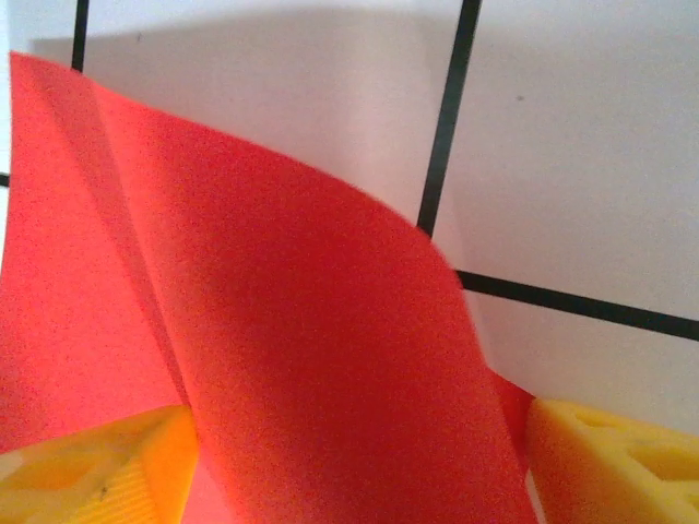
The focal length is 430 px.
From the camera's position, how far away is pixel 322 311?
0.311ft

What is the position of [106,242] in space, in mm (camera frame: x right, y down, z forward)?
(-66, -6, 116)

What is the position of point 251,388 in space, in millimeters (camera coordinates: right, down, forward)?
(-22, 28, 98)

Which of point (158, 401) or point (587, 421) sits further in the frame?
point (158, 401)

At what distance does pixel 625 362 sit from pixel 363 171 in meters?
0.069

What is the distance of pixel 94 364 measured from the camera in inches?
4.76

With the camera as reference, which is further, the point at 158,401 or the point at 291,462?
the point at 158,401

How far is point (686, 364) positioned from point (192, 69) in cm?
12.9

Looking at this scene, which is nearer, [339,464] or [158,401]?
[339,464]

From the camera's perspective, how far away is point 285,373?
0.315 feet

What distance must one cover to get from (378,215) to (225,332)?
44 millimetres

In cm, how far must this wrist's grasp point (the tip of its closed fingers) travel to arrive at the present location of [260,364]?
2.6

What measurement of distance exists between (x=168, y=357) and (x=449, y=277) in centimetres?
7.5

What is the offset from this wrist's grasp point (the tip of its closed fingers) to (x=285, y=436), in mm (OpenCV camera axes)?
(-16, 3, 3)

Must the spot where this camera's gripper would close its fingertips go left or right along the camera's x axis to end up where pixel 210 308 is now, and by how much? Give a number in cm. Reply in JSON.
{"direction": "left", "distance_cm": 3.5}

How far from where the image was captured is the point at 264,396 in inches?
3.83

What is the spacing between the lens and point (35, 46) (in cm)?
11.8

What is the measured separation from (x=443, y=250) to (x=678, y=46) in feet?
0.191

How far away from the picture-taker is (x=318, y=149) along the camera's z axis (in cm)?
10.1

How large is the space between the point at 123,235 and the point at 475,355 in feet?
0.307

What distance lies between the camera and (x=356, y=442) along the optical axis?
3.63 inches

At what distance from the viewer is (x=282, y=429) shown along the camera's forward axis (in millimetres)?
96

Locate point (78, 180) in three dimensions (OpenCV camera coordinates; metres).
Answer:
(-0.074, -0.024, 0.117)

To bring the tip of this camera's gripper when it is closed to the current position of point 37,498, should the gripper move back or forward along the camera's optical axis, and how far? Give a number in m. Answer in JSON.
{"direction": "back", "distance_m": 0.034}

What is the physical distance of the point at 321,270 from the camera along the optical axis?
3.76 inches
